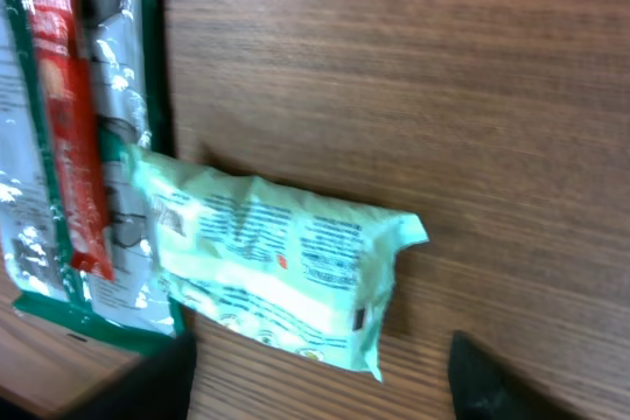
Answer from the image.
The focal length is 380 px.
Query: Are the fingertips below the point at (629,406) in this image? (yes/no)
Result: No.
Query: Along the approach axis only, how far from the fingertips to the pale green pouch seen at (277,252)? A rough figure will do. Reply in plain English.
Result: The forward offset of the pale green pouch seen at (277,252) from the gripper's fingertips along the gripper's pointing direction is 5 cm.
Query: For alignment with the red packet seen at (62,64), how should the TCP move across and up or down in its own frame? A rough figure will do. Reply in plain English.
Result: In gripper coordinates, pointing the fingers straight at the red packet seen at (62,64) calls for a shift of 11 cm left and 6 cm up.
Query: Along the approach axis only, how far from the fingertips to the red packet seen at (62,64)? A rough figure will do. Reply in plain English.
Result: The forward offset of the red packet seen at (62,64) from the gripper's fingertips along the gripper's pointing direction is 10 cm.
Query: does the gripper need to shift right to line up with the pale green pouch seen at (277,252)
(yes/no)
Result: no
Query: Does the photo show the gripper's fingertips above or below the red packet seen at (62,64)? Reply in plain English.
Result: In the photo, the gripper's fingertips are below the red packet seen at (62,64).
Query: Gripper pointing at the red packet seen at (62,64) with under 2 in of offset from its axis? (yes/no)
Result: no
